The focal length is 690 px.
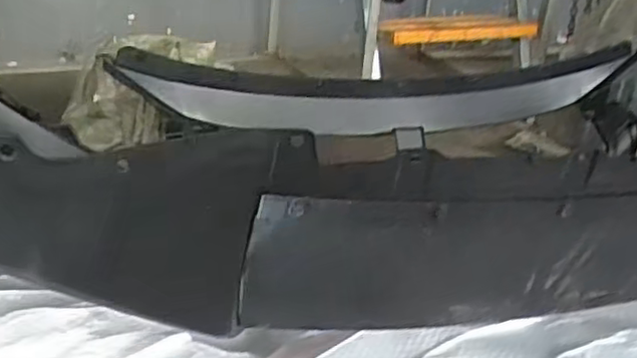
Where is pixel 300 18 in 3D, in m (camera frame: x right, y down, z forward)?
(-0.071, -0.632, 2.701)

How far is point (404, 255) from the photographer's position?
834 millimetres

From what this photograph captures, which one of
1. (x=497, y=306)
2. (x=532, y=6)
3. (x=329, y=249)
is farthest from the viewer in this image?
(x=532, y=6)

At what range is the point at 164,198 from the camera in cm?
72.0

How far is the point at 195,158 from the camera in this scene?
0.709m

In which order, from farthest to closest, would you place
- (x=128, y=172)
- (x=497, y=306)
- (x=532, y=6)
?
(x=532, y=6), (x=497, y=306), (x=128, y=172)

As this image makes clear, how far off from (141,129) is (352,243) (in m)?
0.694

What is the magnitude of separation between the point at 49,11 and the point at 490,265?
2062mm

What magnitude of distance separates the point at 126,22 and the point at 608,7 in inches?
66.24

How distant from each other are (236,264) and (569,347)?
1.628ft

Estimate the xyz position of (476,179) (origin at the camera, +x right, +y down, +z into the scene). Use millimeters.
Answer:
(185, 0, 801)

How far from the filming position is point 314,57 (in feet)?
8.931

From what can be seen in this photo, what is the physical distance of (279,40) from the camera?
2.765 metres

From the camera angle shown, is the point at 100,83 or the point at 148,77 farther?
the point at 100,83

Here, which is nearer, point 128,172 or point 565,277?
point 128,172

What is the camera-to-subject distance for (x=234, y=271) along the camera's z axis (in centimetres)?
77.7

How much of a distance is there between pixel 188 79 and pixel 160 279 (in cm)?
50.9

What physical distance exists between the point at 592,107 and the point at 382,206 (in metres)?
0.806

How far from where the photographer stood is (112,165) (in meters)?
0.683

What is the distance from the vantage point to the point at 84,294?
0.755 metres

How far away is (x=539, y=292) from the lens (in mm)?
946

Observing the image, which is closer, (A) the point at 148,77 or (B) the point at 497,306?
(B) the point at 497,306

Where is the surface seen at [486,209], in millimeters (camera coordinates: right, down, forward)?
(202, 36, 827)
